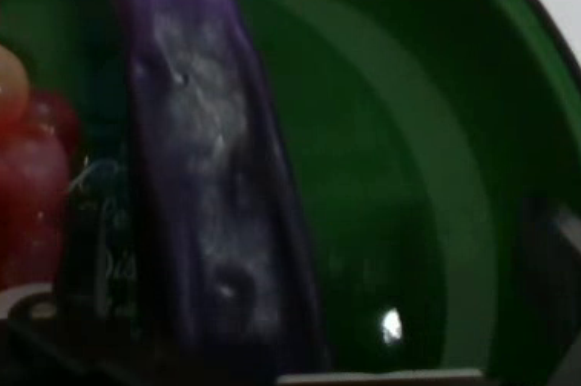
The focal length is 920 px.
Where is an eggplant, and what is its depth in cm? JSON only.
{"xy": [186, 94], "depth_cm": 17.4}
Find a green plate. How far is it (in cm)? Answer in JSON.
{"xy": [414, 62], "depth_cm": 23.4}
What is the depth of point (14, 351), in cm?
13.1
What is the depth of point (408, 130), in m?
0.24
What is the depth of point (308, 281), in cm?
17.2
